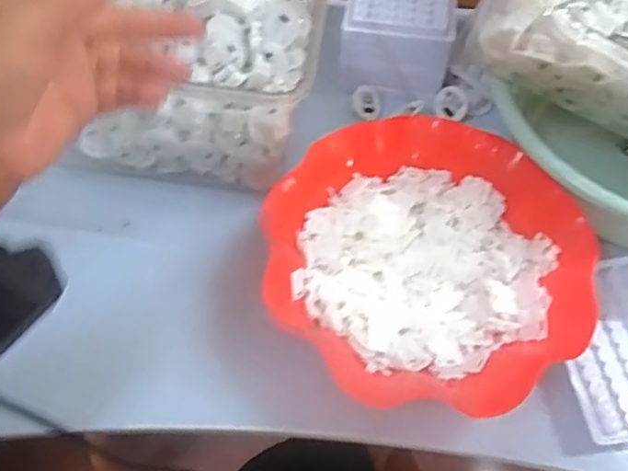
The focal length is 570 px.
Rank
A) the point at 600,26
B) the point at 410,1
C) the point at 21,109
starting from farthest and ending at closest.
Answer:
the point at 410,1, the point at 600,26, the point at 21,109

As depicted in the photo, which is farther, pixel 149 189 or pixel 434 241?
pixel 149 189

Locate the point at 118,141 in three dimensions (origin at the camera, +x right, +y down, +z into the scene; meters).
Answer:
(-0.155, -0.075, 0.447)

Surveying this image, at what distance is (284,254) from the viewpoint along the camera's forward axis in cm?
41.0

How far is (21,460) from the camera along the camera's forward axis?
1.096 metres

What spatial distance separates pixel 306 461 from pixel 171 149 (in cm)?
41.3

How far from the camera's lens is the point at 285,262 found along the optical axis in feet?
1.335

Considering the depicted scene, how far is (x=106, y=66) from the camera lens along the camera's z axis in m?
0.300

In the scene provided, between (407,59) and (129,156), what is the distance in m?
0.259

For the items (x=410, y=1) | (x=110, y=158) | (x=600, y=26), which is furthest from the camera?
(x=410, y=1)

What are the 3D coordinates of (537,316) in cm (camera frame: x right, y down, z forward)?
(15.4, 5.6, 39.0)

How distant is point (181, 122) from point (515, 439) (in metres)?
0.328

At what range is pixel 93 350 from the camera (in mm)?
415

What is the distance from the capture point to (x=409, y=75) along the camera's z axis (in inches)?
20.76

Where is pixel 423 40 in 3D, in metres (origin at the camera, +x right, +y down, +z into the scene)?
(0.095, -0.170, 0.492)

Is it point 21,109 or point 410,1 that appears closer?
point 21,109

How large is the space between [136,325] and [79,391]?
61 millimetres

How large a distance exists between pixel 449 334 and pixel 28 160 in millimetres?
291

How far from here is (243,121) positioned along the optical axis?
0.408 meters

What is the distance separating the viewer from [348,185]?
0.454m

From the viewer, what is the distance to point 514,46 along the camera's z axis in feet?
1.189

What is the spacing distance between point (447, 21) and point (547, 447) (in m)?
0.349

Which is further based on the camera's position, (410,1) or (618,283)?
(410,1)
